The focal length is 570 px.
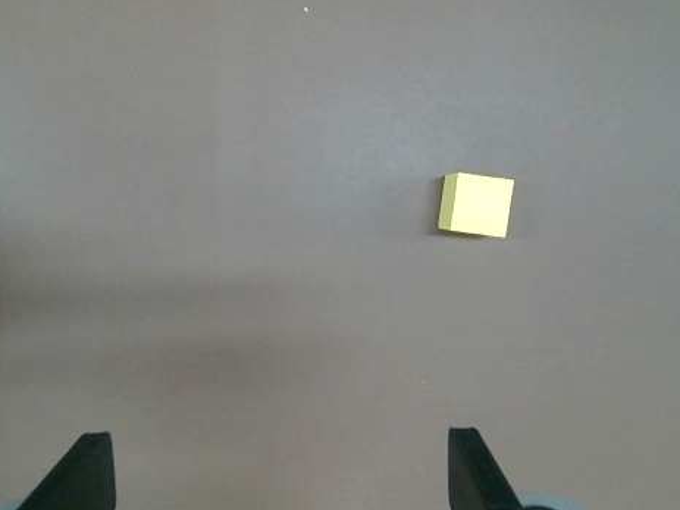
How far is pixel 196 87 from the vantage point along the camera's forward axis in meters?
0.63

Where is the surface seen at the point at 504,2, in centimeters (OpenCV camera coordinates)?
(18.6, -28.6, 63.6)

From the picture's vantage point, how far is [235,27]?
24.55 inches

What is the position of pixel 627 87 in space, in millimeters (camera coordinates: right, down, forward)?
(331, -193, 654)

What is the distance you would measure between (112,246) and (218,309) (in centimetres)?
14.2

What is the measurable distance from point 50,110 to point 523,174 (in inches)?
21.45

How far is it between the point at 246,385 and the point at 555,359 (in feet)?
1.21

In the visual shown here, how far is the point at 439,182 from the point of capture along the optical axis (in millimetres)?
656

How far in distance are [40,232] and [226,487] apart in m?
0.37

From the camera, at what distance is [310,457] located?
26.94 inches

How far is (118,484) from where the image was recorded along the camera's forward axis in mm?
676

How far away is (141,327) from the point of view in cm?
65.6

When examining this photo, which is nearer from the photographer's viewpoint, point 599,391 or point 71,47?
point 71,47

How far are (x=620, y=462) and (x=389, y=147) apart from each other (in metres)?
0.47

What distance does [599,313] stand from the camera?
682mm

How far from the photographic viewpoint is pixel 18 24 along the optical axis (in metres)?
0.61

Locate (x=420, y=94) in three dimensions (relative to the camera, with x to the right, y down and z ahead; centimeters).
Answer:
(9.2, -18.2, 64.3)

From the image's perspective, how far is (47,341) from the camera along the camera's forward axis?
25.69 inches

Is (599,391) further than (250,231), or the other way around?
(599,391)

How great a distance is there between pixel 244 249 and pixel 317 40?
9.87 inches
